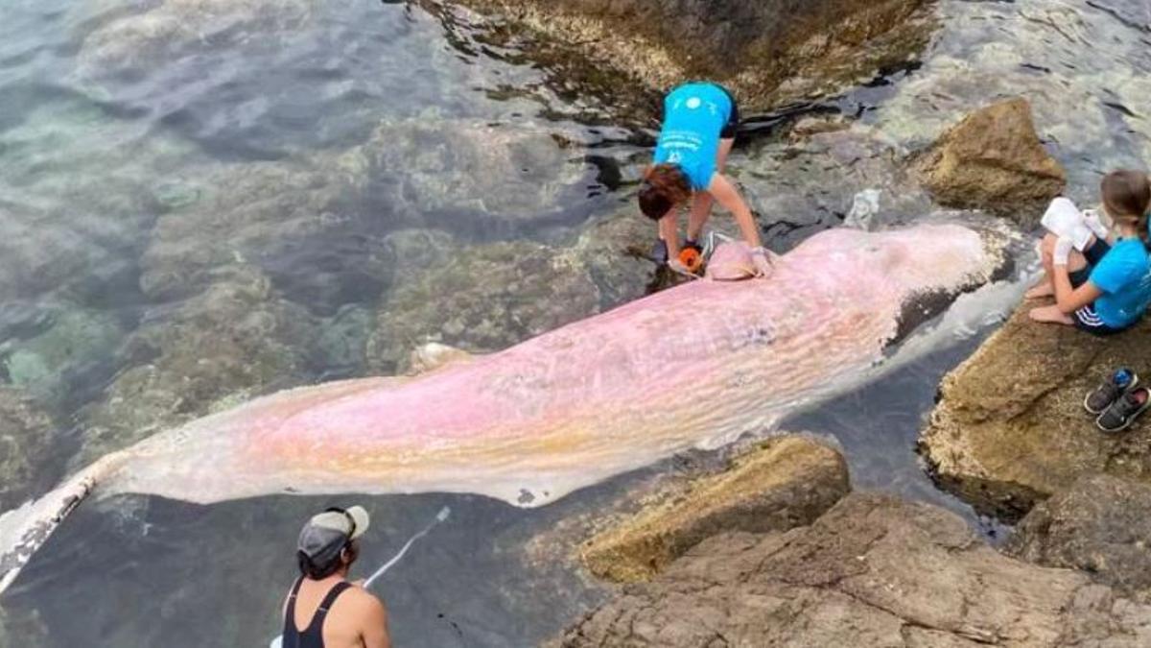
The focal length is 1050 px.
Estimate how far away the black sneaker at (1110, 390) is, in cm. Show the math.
Opposite edges: (1084, 410), (1134, 371)
Real size parallel to the image plane ~ 36.2 cm
Size in pixels = sqrt((1134 - 1084)**2 + (410 - 371)**2) = 63 px
Distance = focal length * real size / size in pixels = 1050 * 36.2 / 63 = 603.3 cm
